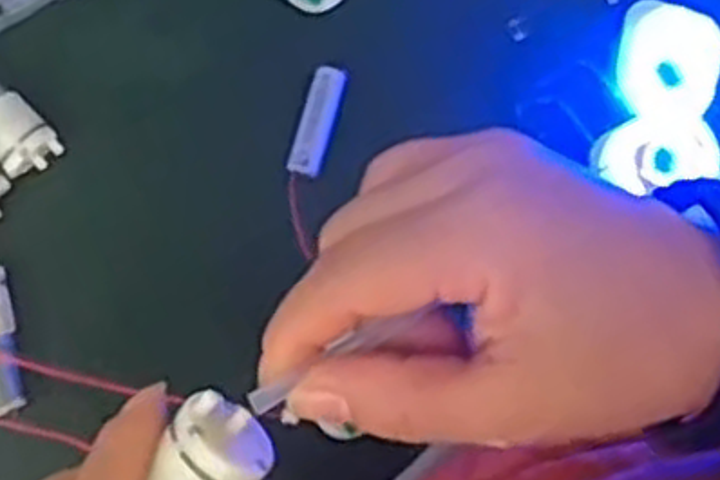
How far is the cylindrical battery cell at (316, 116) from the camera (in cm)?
54.0
